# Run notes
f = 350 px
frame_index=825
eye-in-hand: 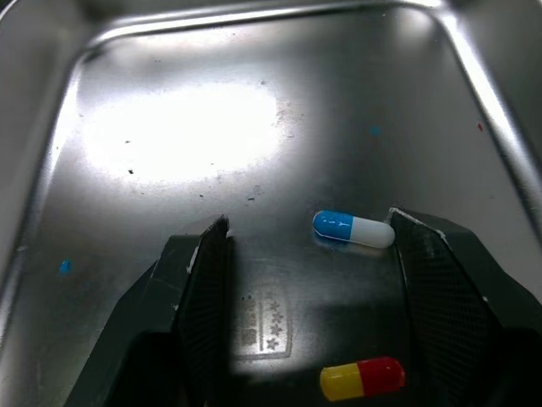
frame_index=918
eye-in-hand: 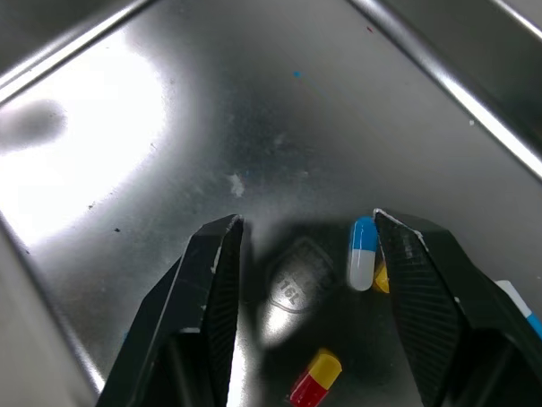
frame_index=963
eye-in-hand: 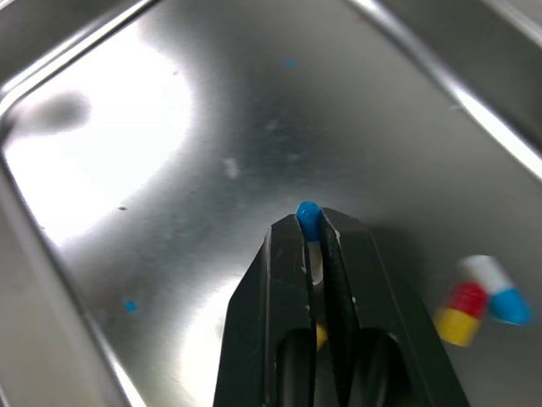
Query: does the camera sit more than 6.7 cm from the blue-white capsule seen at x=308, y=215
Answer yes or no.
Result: yes
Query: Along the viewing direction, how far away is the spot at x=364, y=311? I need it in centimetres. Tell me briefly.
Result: I'd say 5.9 cm.
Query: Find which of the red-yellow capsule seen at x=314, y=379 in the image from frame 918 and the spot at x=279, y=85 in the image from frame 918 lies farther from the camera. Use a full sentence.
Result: The spot at x=279, y=85 in the image from frame 918 sits farther back.
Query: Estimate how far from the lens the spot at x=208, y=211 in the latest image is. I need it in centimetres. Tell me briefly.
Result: I'd say 12.9 cm.
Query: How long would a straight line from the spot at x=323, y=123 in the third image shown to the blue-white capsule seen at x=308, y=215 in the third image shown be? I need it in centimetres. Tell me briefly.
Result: Roughly 4.6 cm.
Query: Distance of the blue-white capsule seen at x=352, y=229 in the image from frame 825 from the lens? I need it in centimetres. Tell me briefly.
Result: It's about 9.9 cm away.
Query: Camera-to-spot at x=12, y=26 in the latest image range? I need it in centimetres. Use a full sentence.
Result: The spot at x=12, y=26 in the latest image sits about 14.8 cm away.
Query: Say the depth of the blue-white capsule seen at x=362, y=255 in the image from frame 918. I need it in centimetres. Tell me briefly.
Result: 11.0 cm, roughly.
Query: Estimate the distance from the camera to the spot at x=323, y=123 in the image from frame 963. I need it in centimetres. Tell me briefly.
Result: Roughly 13.2 cm.
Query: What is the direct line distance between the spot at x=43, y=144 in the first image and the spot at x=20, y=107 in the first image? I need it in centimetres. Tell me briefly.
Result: Estimated: 1.7 cm.
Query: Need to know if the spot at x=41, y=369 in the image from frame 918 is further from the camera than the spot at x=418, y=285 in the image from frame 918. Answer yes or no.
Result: yes
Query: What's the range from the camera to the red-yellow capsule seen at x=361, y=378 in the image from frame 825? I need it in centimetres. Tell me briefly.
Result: The depth is 8.1 cm.
